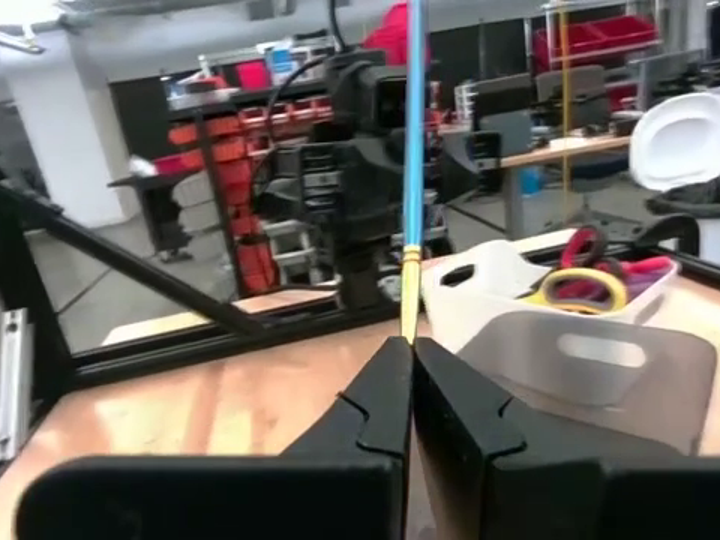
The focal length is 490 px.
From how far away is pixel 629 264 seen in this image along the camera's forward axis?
0.413m

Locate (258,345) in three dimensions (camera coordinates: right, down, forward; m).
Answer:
(-0.120, 0.090, 0.572)

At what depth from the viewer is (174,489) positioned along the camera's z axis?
0.035 metres

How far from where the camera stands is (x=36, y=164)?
14.750 ft

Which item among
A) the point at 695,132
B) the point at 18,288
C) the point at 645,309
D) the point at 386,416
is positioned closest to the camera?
the point at 386,416

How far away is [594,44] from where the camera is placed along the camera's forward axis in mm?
4408

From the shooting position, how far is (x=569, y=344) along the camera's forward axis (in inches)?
13.71

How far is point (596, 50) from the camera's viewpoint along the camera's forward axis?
14.374 ft

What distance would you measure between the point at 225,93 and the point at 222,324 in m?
1.990

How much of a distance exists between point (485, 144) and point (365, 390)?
39.1 cm

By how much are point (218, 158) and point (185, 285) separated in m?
2.056

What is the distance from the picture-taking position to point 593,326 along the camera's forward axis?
333 millimetres

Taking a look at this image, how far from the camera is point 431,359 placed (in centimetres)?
9.0

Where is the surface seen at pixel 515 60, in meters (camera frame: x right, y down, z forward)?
(1.560, -2.103, 4.858)

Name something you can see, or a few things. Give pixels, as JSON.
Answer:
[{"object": "thin blue brush", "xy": [413, 135]}, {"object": "white bin", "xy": [480, 293]}]

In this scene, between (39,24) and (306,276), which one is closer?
(306,276)

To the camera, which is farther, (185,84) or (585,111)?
(585,111)

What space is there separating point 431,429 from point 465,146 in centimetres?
35.2
